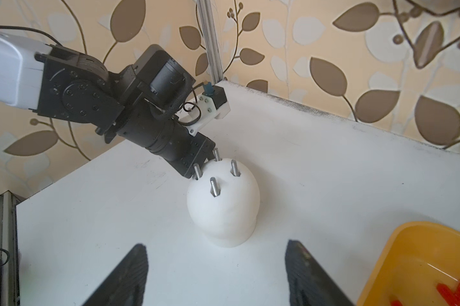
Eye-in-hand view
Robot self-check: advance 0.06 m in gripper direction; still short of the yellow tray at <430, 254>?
Yes
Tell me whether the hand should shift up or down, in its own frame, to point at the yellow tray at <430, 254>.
Down
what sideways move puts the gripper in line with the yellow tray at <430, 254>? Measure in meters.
0.280 m to the right
